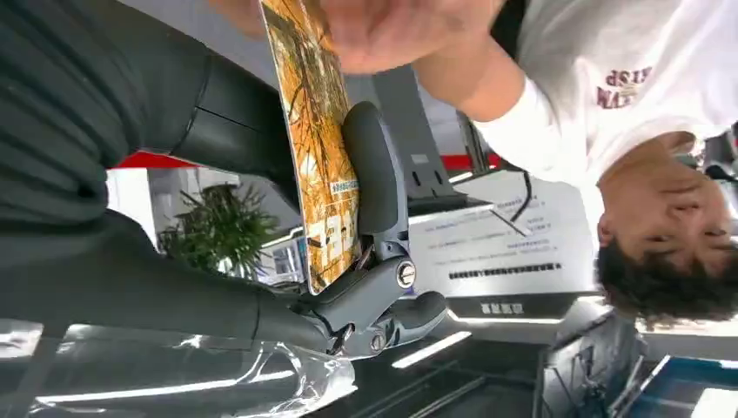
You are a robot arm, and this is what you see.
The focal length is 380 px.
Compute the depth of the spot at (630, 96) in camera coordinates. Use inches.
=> 24.0 in
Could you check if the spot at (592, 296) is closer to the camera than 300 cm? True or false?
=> false
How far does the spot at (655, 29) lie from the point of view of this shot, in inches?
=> 22.0 in
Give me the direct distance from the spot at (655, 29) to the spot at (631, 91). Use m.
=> 0.091 m
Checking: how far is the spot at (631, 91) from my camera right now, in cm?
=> 60.5 cm
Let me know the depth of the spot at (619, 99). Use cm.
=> 61.3 cm
